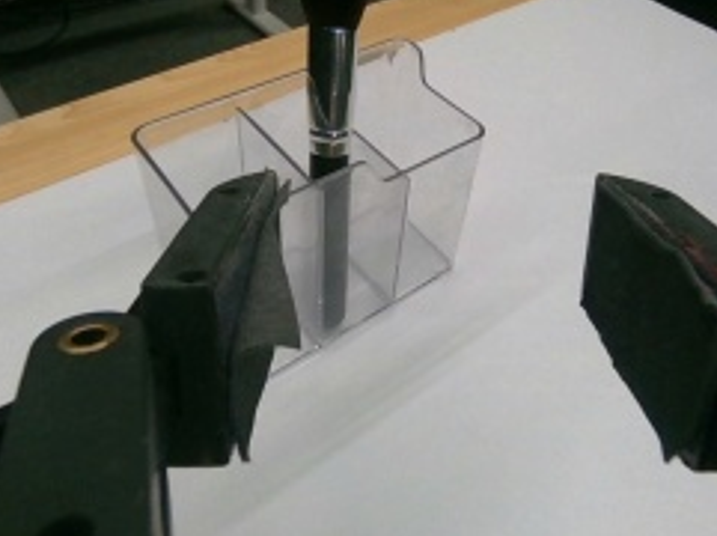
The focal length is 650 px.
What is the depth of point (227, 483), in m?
0.241
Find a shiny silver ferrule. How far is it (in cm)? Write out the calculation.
Position in the image: (331, 40)
Edges: (331, 28), (331, 156)
Size in the image = 156 − 28 = 128 px
True size ≈ 5.0 cm
Depth = focal length × true size ÷ size in the image = 650 × 5.0 ÷ 128 = 25.4 cm
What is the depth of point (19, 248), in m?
0.317
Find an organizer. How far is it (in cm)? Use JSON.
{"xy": [233, 138], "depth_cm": 25.6}
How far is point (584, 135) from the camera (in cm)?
41.6
